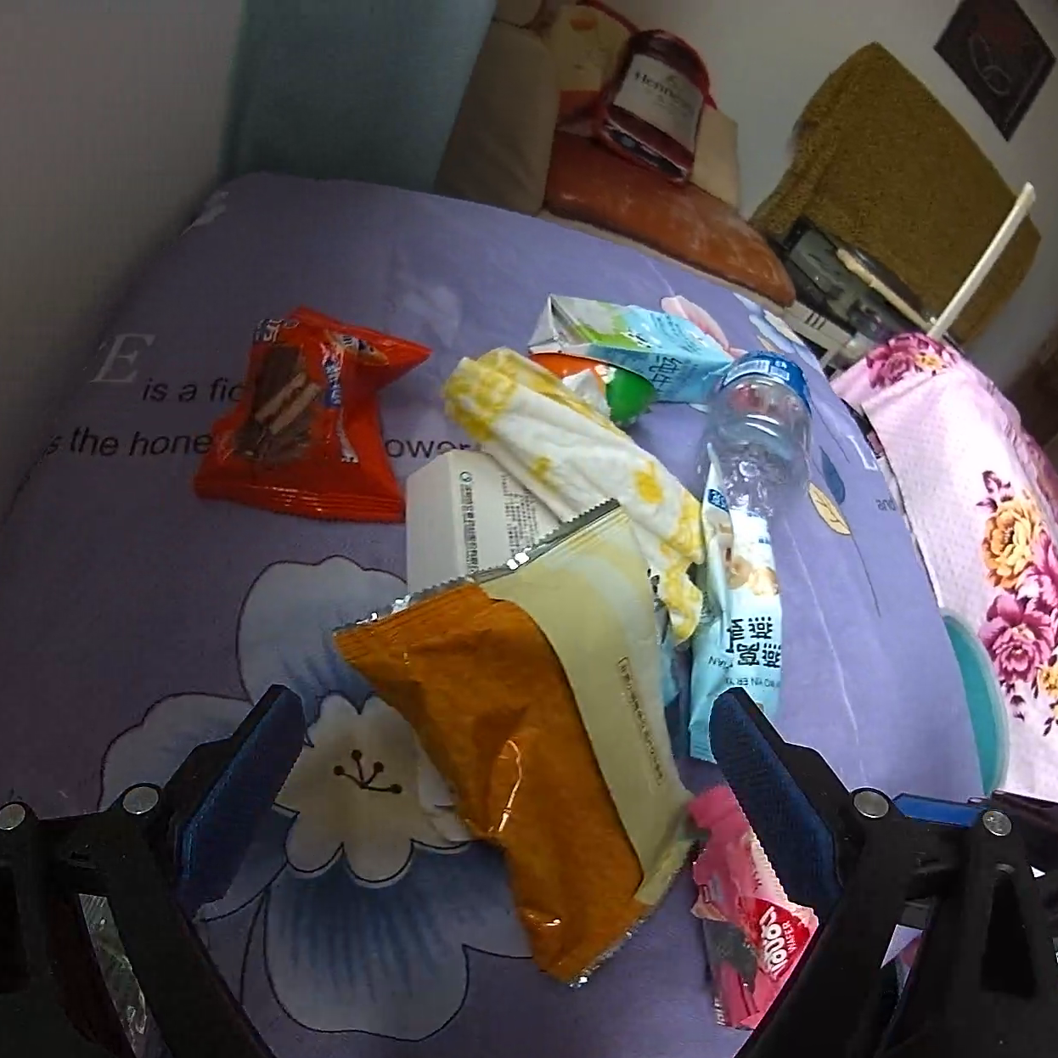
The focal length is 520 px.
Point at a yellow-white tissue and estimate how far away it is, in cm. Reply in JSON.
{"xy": [578, 442], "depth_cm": 17.4}
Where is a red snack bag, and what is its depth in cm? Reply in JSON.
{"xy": [306, 417], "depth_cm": 17.8}
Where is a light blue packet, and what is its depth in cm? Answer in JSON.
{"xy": [740, 612], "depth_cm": 19.5}
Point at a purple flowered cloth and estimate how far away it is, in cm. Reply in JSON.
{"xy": [94, 595], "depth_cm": 14.5}
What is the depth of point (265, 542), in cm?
18.0
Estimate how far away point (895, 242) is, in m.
1.19
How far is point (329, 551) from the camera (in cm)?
18.7
